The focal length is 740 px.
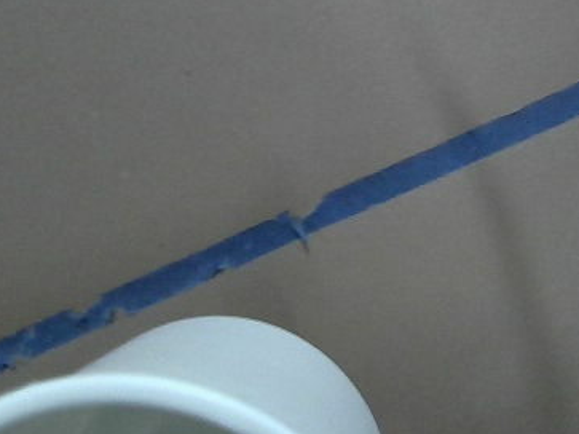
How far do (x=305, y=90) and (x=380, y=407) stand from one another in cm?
10.2

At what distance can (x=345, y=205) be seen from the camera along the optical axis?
230 mm

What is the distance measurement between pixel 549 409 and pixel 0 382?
0.173 meters

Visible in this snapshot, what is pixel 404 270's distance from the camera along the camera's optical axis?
0.231 metres

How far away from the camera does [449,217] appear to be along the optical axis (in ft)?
0.749

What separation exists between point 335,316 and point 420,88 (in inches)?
3.00

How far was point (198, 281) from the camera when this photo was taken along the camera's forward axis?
0.236m

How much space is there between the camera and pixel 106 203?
236 mm

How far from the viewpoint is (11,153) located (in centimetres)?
23.7

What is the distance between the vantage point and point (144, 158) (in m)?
0.234

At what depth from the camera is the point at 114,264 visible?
23.8cm

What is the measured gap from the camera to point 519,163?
0.226 meters

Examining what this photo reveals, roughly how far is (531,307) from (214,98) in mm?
119

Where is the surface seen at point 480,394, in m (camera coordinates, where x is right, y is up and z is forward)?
(0.060, -0.055, 0.232)

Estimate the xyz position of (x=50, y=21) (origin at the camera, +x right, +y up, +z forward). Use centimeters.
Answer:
(-7.6, 6.2, 23.3)

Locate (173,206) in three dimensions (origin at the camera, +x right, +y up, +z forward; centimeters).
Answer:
(-3.7, 0.3, 23.5)

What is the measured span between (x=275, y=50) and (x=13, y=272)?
0.358ft

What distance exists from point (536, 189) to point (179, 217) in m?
0.112
